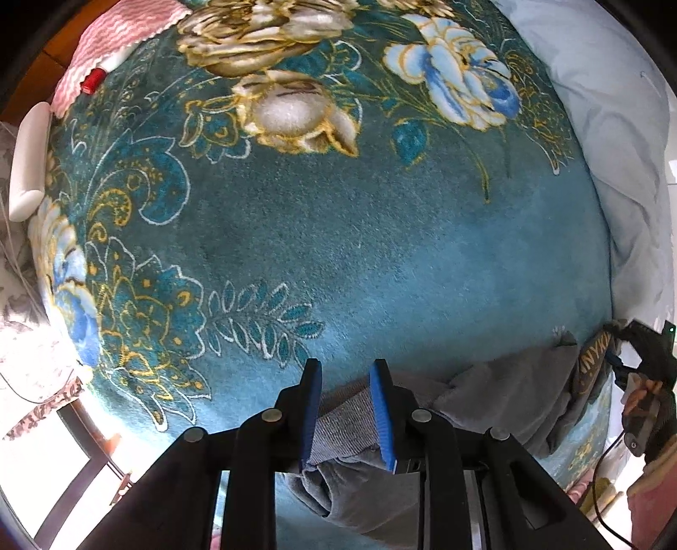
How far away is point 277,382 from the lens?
21.1 centimetres

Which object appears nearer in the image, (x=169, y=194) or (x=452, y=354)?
(x=169, y=194)

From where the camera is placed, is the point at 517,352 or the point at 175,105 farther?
the point at 517,352

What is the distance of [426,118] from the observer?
0.201 metres

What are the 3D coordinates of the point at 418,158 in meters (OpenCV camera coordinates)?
(0.069, -0.125, 0.206)

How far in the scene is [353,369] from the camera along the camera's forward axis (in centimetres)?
22.2

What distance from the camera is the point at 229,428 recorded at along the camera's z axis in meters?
0.210

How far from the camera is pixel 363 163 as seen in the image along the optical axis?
0.654 feet

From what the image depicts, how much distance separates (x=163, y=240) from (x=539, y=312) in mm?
409

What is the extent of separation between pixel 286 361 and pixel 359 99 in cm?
24.4

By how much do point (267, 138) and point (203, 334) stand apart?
17.3cm

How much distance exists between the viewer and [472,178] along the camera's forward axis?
0.714 feet

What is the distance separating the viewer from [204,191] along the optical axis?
17.9 cm

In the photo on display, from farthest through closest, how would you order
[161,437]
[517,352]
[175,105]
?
[517,352] → [161,437] → [175,105]

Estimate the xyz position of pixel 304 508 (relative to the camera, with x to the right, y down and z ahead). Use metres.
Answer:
(-0.047, 0.262, 0.240)

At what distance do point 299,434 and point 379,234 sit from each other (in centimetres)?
17.3

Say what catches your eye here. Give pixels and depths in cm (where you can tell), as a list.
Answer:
- gray garment [499, 393]
- teal blanket [338, 220]: 20.3 cm

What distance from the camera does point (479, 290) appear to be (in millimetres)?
235
